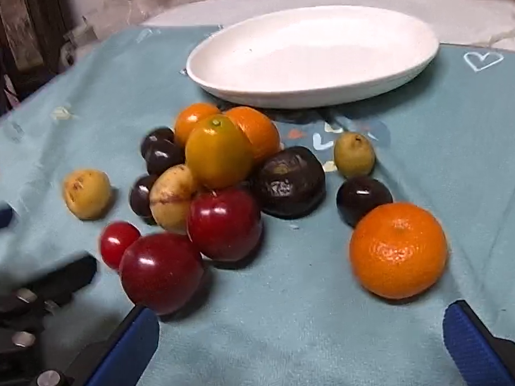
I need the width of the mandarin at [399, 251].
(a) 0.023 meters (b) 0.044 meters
(b)
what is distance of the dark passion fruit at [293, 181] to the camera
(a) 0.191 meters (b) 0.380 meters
(a)
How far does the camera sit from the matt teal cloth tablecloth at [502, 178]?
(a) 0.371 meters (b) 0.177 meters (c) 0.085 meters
(b)
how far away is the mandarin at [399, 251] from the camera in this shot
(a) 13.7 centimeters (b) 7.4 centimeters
(a)
